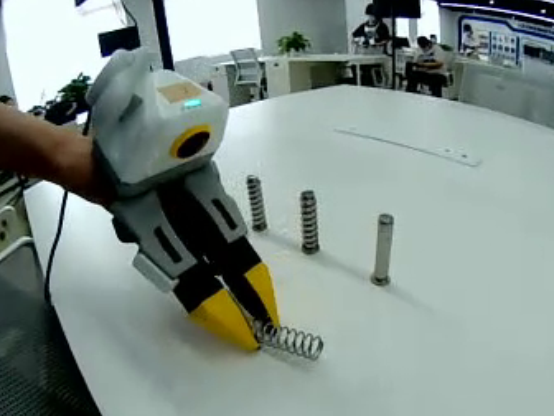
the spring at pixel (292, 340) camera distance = 21.6 centimetres
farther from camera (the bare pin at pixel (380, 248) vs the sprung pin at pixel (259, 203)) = the sprung pin
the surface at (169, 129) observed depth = 17.5 centimetres
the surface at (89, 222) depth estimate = 44.4 centimetres
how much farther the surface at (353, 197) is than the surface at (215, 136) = 20.6 centimetres
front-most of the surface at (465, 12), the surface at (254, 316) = the surface at (254, 316)
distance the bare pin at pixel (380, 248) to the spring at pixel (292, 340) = 9.9 centimetres
